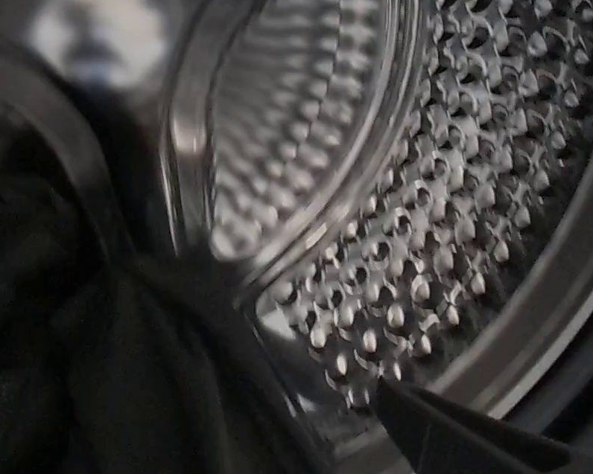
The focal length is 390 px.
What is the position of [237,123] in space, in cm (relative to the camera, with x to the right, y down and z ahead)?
(-4.2, -8.4, 27.8)

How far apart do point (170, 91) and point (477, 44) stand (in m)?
0.215

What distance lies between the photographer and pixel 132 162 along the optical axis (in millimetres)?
211

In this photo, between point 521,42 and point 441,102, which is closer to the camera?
point 521,42

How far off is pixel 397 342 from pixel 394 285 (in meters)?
0.043

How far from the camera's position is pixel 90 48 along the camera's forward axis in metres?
0.160

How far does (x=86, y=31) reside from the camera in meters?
0.154

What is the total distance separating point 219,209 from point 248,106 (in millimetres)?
86

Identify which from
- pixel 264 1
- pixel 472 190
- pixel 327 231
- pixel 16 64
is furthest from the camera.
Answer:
pixel 327 231

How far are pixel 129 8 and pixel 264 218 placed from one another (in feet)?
0.716

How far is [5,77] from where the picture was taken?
15.0 cm

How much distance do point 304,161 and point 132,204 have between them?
0.165m

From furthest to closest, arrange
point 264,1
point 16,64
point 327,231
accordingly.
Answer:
point 327,231, point 264,1, point 16,64

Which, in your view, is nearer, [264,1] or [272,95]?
[264,1]

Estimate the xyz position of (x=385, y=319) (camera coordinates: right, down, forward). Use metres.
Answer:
(0.065, 0.060, 0.287)

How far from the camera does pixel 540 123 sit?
230mm

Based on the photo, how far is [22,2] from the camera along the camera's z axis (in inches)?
5.20

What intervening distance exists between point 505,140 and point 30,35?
29.2cm

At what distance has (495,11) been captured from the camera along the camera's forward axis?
0.231 meters

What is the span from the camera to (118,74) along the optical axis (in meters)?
0.175

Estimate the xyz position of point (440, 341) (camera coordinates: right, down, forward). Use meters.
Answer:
(0.095, 0.068, 0.254)

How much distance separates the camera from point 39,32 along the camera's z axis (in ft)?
0.471

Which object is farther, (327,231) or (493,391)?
(327,231)
